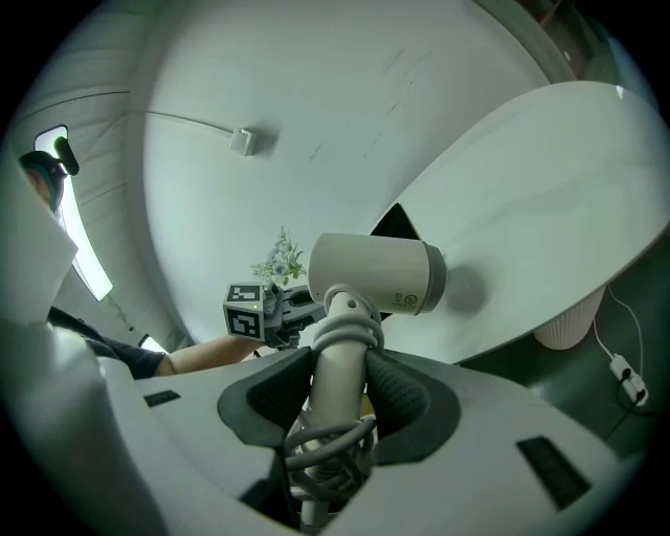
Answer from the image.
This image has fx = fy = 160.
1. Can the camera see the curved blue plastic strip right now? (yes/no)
no
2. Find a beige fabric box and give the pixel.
not in the image
3. What's the camera depth reading for the point at x=335, y=397 (millimeters)? Roughly is fine. Don't use digits.
seventy-eight millimetres
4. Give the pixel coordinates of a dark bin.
no dark bin in view
5. Looking at this photo, what's the depth of the hair dryer (millimeters)? Roughly is fine. Don't use digits.
one hundred twenty-seven millimetres
